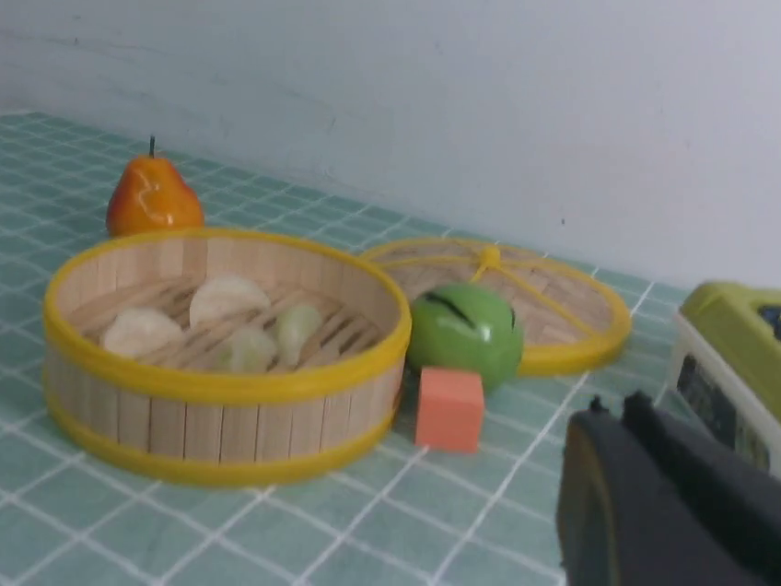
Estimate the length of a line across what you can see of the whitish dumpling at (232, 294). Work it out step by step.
Real size ≈ 5.1 cm
Opposite edges: (190, 305), (260, 287)
Size in the image = √((260 − 190)² + (305 − 287)²) = 72 px
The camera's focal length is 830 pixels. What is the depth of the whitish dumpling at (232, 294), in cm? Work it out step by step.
Distance from the camera = focal length × real size / size in the image = 830 × 5.1 / 72 = 58.8 cm
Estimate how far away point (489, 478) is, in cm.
47.8
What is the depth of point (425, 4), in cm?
76.3
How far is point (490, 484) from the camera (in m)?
0.47
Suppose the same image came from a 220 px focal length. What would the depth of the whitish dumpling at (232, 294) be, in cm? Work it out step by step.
Distance from the camera = focal length × real size / size in the image = 220 × 5.1 / 72 = 15.6 cm
